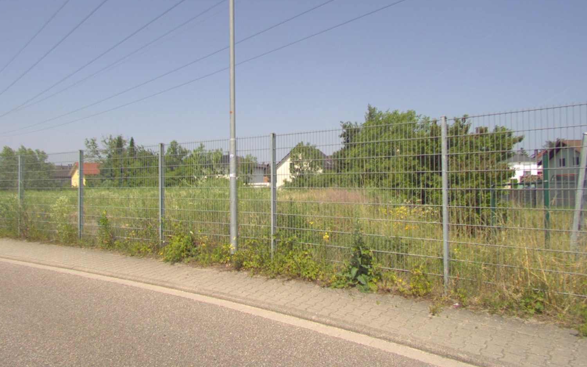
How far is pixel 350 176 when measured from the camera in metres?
29.0

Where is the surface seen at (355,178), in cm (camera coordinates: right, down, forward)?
(459, -36, 2984)

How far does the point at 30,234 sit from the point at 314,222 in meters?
7.46

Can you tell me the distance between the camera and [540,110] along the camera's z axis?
422 cm

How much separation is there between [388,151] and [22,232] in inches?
915

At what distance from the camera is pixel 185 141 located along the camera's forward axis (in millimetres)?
7003

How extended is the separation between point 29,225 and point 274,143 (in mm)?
7227

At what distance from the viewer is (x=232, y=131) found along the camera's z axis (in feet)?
20.6

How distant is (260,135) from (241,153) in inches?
16.8

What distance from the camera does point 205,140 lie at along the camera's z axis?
683 centimetres

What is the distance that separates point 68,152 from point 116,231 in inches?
81.4

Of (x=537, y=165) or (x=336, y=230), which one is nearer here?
(x=537, y=165)

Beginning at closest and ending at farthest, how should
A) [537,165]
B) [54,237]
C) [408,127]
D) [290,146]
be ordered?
1. [537,165]
2. [290,146]
3. [54,237]
4. [408,127]

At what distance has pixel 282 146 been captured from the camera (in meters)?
5.98

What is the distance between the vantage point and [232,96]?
6.28 m

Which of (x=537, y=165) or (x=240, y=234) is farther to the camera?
(x=240, y=234)

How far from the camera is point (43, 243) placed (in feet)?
28.3

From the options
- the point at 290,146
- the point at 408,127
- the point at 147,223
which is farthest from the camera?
the point at 408,127

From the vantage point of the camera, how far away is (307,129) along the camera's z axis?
18.6 ft

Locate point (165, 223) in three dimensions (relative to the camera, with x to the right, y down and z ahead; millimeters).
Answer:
(-2429, 742, 7215)

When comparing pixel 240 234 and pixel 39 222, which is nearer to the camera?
pixel 240 234

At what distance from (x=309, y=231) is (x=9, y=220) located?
9205mm

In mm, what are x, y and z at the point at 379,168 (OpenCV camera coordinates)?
(6356, -1102, 30079)
